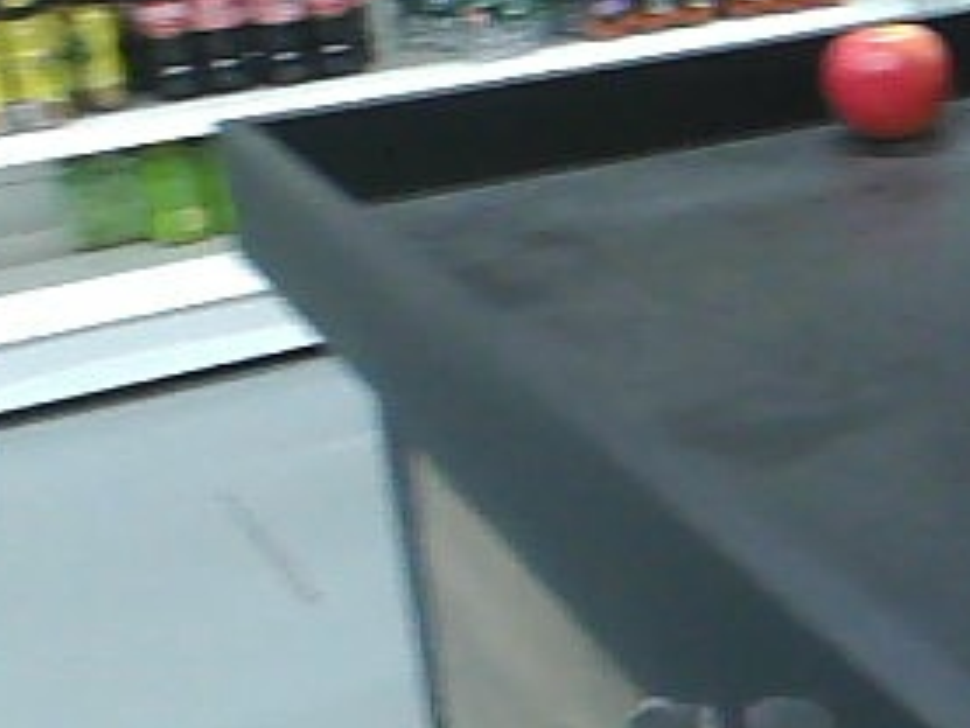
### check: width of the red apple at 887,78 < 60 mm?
no

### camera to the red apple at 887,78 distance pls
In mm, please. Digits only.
1325

